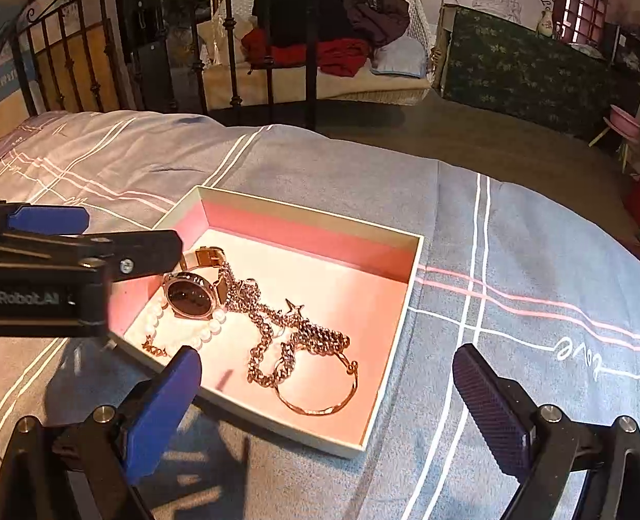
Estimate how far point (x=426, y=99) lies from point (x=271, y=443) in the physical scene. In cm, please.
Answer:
231.7 cm.
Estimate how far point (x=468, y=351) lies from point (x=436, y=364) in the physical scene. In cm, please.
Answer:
11.6 cm.
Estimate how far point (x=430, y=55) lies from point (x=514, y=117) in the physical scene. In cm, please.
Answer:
122.1 cm.
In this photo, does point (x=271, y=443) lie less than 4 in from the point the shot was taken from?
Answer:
No.
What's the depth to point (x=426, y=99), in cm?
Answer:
196.0 cm.
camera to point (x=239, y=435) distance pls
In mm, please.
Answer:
171 mm.
